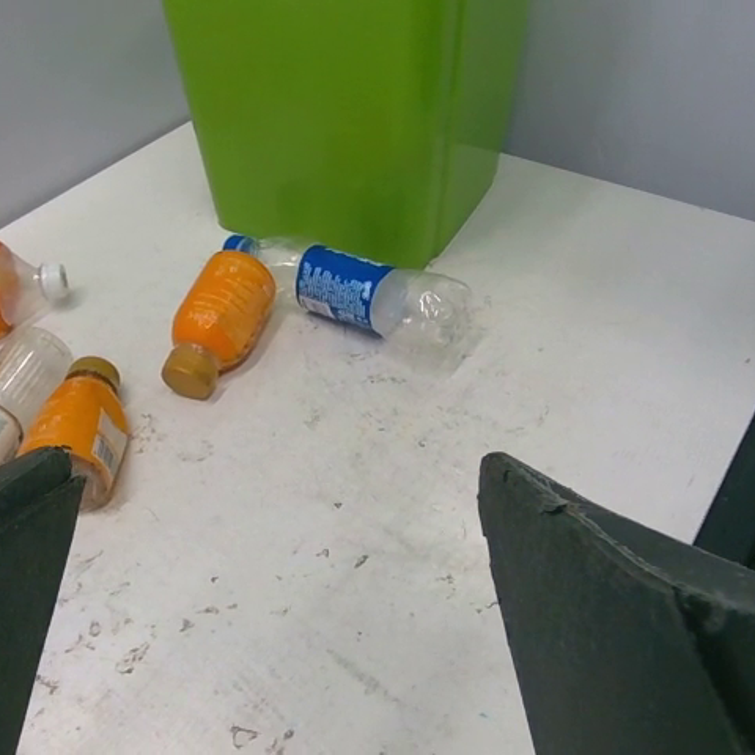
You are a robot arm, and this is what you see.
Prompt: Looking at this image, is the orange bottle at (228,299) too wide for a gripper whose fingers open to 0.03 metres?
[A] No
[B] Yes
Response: B

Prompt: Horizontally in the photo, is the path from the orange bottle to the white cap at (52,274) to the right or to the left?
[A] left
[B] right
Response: A

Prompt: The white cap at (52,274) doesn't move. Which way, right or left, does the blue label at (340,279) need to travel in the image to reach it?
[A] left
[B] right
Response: A

